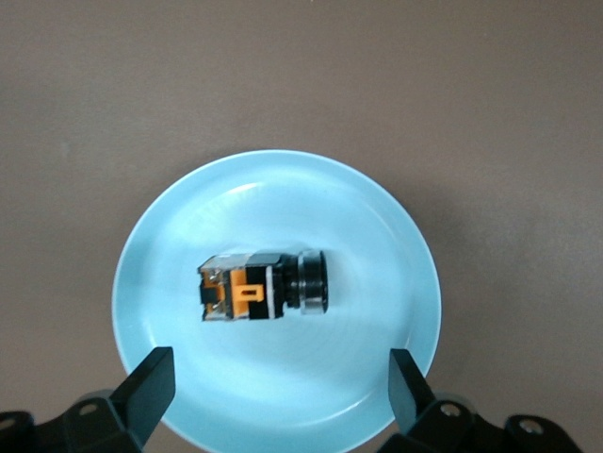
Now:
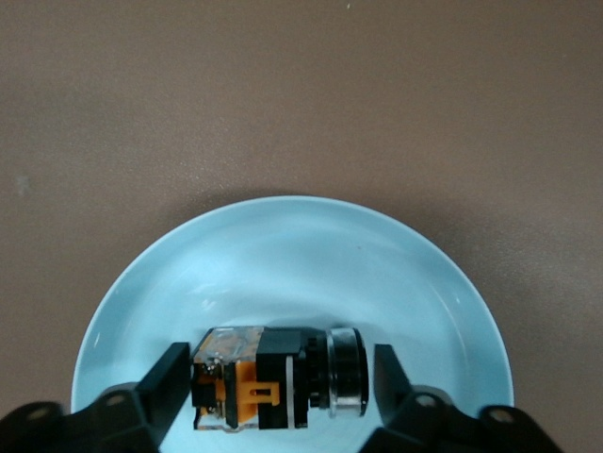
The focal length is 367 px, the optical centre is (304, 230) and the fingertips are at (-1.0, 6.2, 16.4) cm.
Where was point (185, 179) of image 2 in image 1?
[189, 142]
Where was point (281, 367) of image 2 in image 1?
[263, 274]
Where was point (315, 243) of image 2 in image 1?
[290, 188]
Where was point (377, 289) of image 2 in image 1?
[339, 223]
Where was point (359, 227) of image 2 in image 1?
[324, 175]
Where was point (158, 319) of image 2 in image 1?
[174, 250]
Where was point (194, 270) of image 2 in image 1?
[198, 211]
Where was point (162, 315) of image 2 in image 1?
[177, 247]
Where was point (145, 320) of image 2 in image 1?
[164, 250]
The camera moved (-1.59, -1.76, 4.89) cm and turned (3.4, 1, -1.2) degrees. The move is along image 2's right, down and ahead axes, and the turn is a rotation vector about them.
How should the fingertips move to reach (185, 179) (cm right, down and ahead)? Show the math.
Same point in image 1: (189, 142)
Lens distortion: small, but the shift is too small to rely on once the turn is undone
Depth by eye: about 16.4 cm
Right of the camera = (x - centre x) * depth / focal length = (185 - 304) * 16.4 / 367 = -5.3 cm
Down from the camera = (y - centre y) * depth / focal length = (179 - 230) * 16.4 / 367 = -2.3 cm
Offset = (right, down, depth) - fingertips = (-5.3, -2.3, 16.4) - (-1.0, 6.2, 16.4) = (-4.3, -8.5, 0.0) cm
If I closed now, would that point be between the fingertips? no
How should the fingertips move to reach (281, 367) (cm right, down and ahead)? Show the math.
Same point in image 1: (263, 274)
Lens distortion: small
Without the rotation = (263, 274) rotated by (-3.4, -1, 1.2) degrees = (255, 295)
Shift in y = 295 - 367 = -72 px
Pixels from centre = 295 - 230 = 65 px
Depth = (focal length * move down - pixels from centre * move ahead) / shift = (367 * (-1.76) - 65 * 4.89) / (-72) = (-645.92 - 317.85) / (-72) = -963.77 / (-72) = 13.4 cm
Right of the camera = (x - centre x) * depth / focal length = (281 - 304) * 13.4 / 367 = -0.8 cm
Down from the camera = (y - centre y) * depth / focal length = (367 - 230) * 13.4 / 367 = 5.0 cm
Offset = (right, down, depth) - fingertips = (-0.8, 5.0, 13.4) - (-1.0, 6.2, 16.4) = (0.2, -1.2, -3.0) cm
If I closed now, would that point be between the fingertips? maybe
